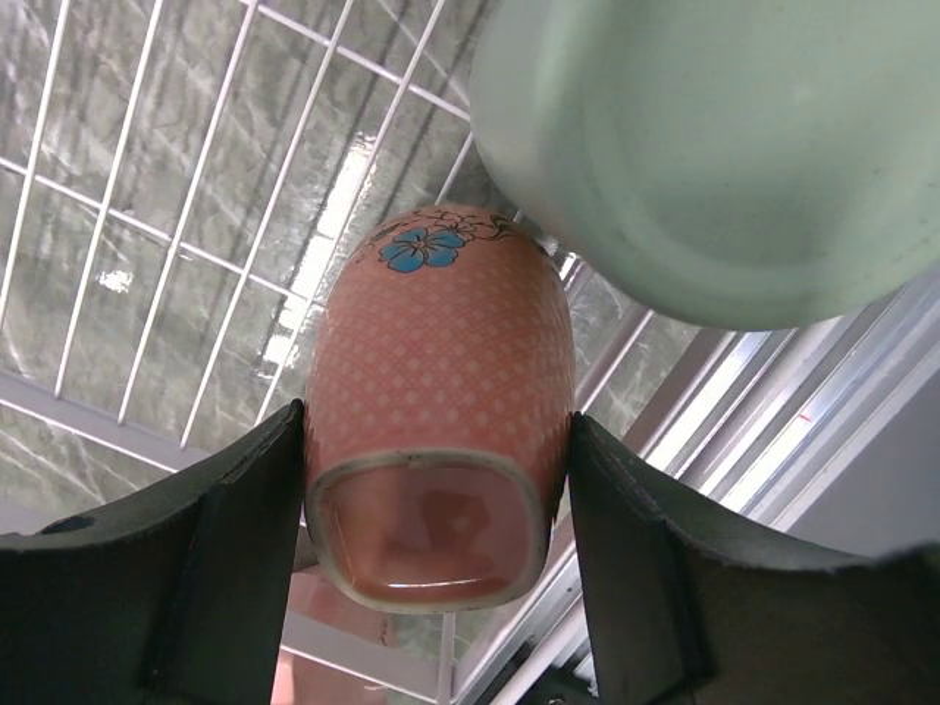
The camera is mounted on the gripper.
The pink mug near 442,385 sits four centimetres from the gripper's fingertips.
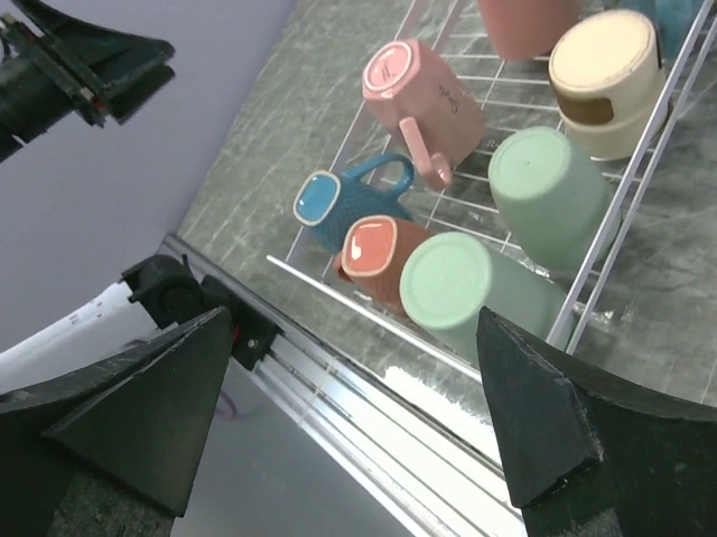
The pink mug near 415,94 sits twenty-seven centimetres from the gripper's fingertips.
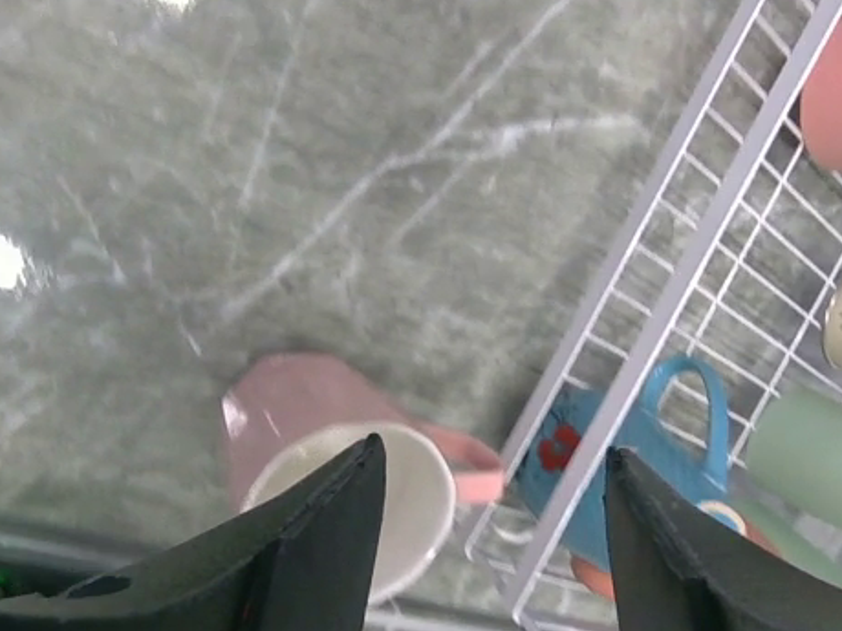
The pink mug near 295,394 sits sixteen centimetres from the gripper's fingertips.
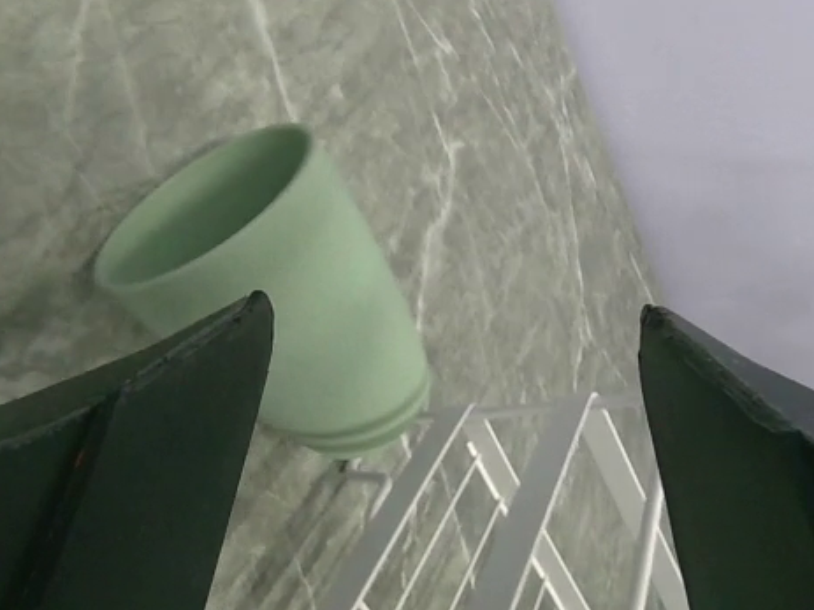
The mint cup near 305,246 sits seven centimetres from the gripper's fingertips.
